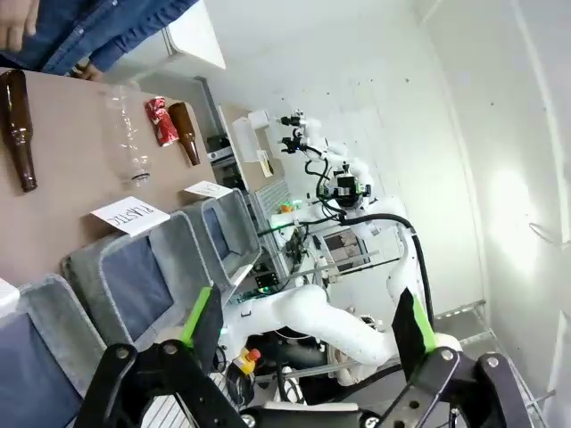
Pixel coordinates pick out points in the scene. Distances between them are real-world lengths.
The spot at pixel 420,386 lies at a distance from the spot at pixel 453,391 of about 2 centimetres.
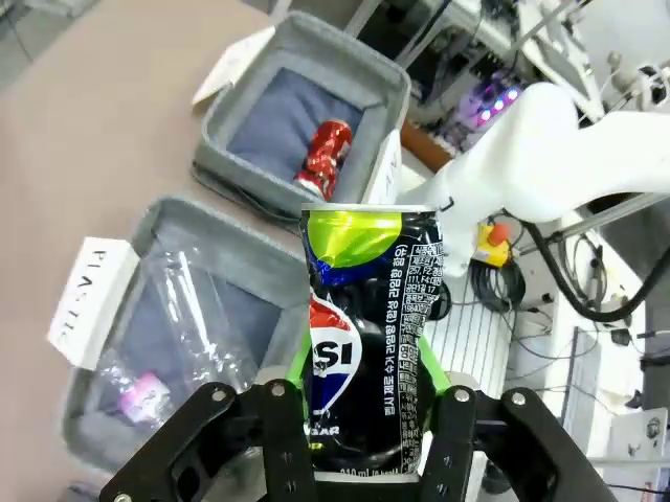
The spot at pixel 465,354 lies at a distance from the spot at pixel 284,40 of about 59 centimetres.
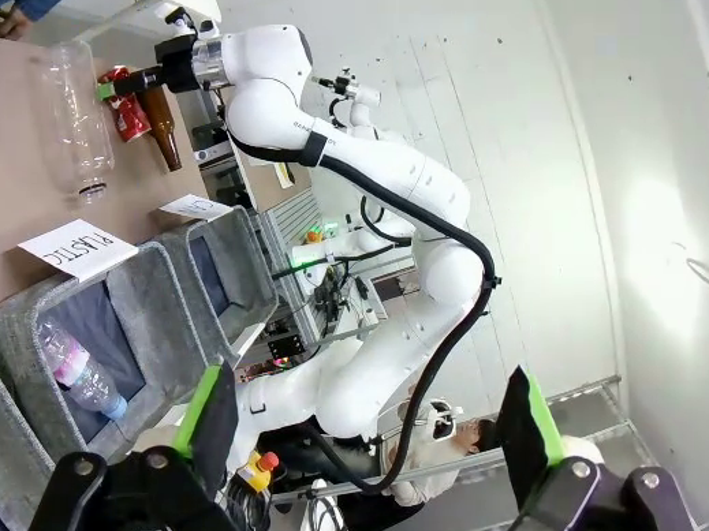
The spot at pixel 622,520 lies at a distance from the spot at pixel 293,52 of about 69 centimetres.
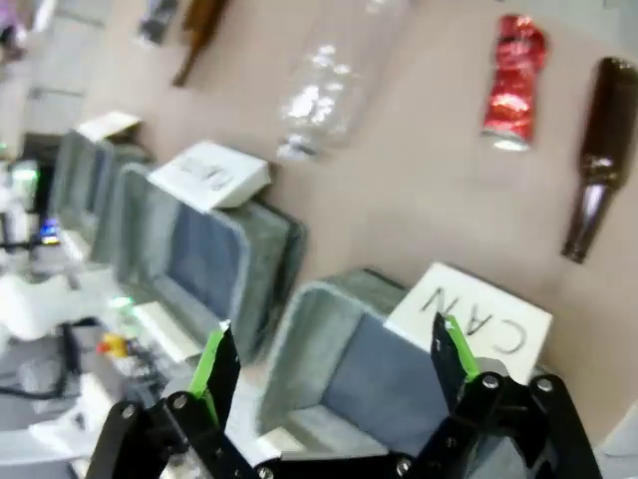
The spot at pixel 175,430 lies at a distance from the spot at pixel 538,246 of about 34 centimetres.
